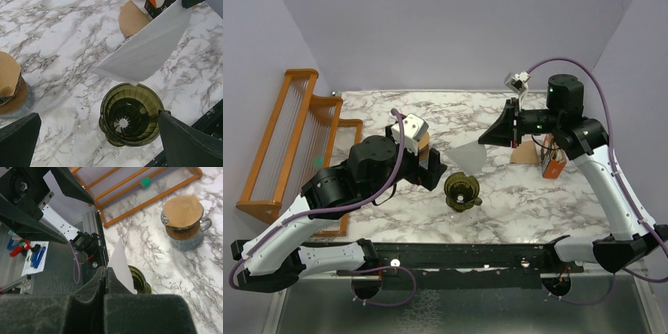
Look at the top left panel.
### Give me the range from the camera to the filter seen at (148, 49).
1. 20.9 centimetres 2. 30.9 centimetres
1

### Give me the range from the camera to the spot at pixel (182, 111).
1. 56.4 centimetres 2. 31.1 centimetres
1

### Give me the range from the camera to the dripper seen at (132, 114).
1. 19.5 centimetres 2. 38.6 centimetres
2

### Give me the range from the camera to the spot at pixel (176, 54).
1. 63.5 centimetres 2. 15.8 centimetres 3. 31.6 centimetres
1

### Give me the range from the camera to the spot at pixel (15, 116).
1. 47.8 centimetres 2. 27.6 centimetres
1

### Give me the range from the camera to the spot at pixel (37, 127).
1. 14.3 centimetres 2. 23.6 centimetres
1

